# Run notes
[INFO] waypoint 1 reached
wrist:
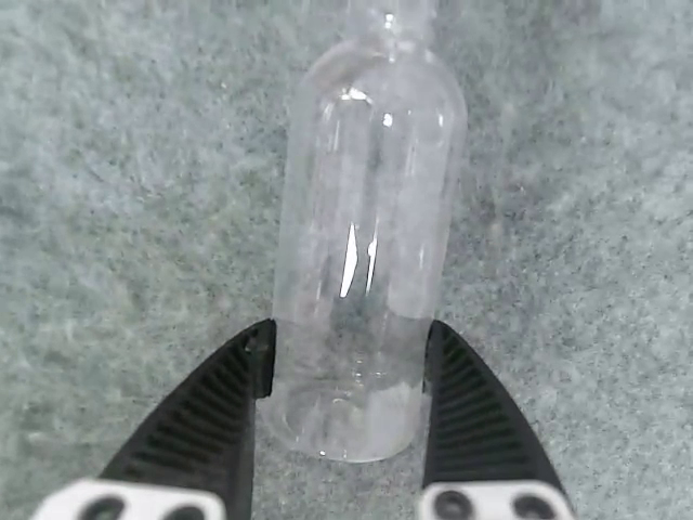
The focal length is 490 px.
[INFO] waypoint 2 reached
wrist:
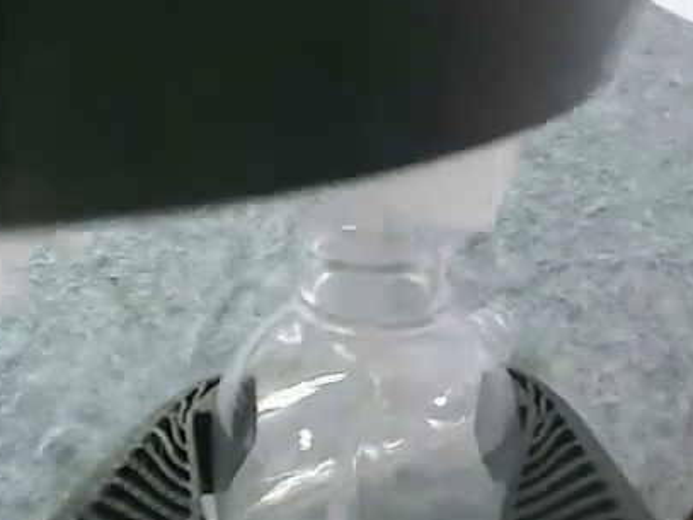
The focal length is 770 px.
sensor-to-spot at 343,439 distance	14.0 cm.
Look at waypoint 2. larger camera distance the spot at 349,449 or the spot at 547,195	The spot at 547,195.
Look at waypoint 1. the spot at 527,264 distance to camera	16.1 cm.
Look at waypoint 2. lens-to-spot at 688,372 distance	25.1 cm.
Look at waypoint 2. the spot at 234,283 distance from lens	26.2 cm.
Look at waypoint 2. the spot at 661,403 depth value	24.3 cm.
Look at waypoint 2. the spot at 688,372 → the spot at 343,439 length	16.0 cm.
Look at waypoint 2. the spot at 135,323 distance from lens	25.2 cm.
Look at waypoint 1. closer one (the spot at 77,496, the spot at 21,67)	The spot at 77,496.
